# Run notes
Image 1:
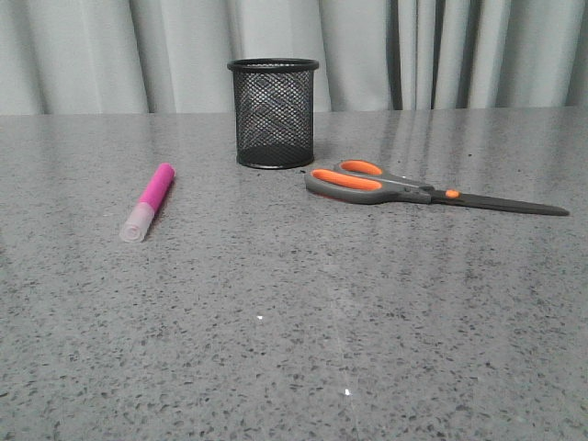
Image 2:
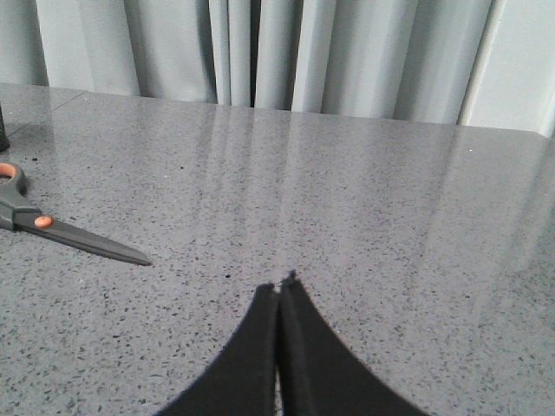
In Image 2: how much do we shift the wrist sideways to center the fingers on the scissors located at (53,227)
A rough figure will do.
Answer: Roughly 146 mm to the left.
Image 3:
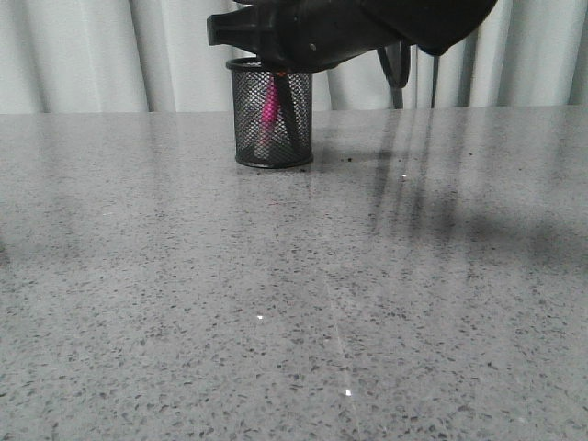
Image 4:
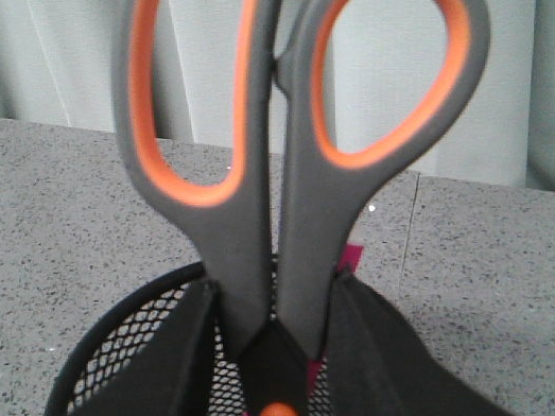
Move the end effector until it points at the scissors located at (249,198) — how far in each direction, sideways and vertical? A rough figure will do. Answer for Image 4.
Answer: 5 mm to the left and 33 mm up in the end effector's frame.
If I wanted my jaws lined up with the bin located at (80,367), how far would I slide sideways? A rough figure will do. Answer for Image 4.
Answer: Probably 46 mm to the left.
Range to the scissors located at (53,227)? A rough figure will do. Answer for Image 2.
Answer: I'd estimate 278 mm.
